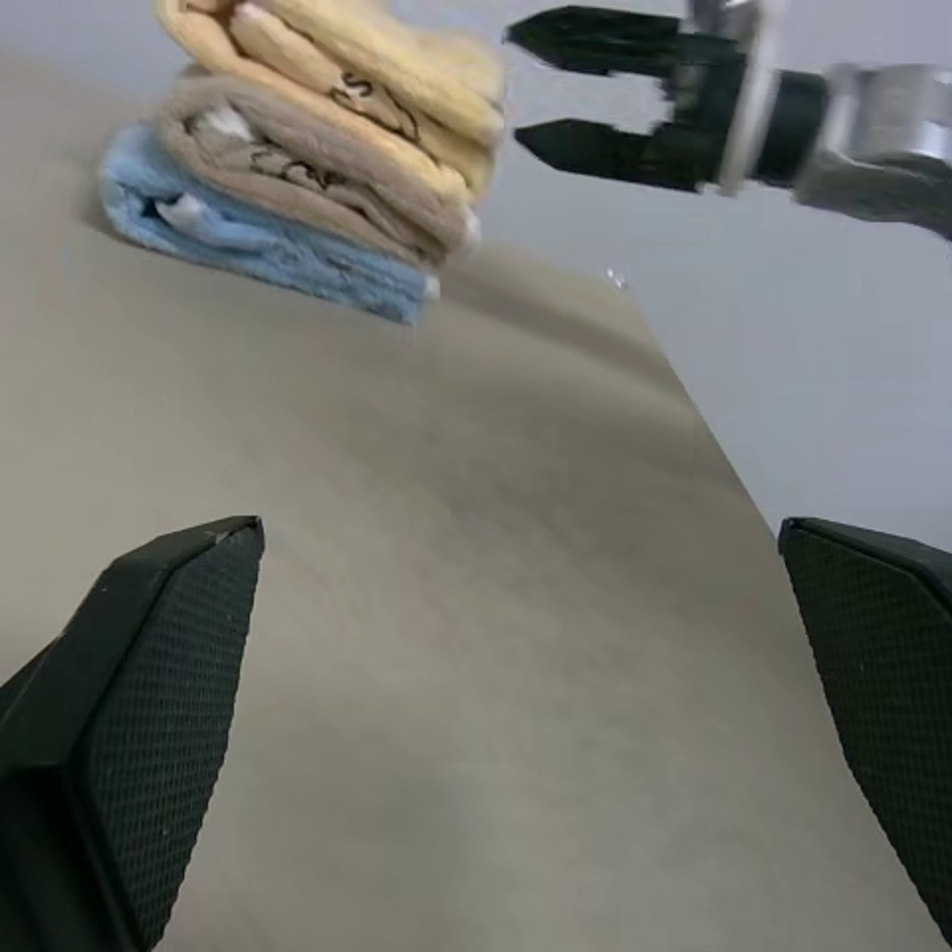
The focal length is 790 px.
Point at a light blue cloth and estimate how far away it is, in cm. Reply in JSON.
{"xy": [213, 229], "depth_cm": 36.2}
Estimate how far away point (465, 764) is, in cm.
18.3
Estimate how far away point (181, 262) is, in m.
0.37
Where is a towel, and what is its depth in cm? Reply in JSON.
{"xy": [262, 34], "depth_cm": 35.1}
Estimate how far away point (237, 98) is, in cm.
34.1
